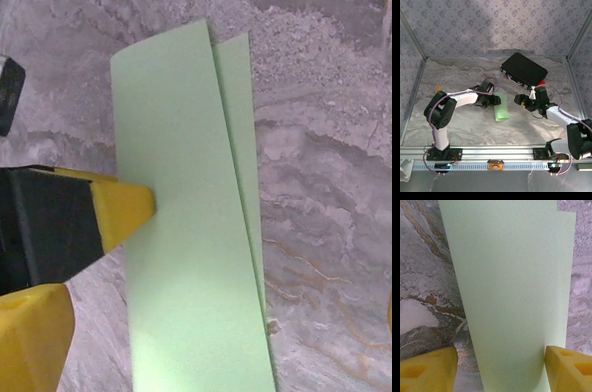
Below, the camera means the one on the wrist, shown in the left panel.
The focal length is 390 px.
tool tip to the paper seen at (x=186, y=243), distance please
Tell me briefly.
0.145 m, roughly.
